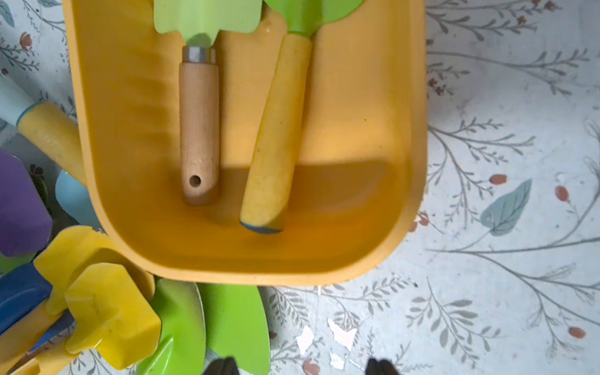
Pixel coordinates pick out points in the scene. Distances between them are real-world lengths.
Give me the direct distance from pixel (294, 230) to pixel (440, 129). 98 millimeters.
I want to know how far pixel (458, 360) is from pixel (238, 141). 183 millimeters.
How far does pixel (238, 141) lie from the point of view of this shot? 224 millimeters.
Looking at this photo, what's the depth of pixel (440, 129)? 195 millimeters.
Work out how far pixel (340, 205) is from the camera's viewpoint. 208 millimeters.
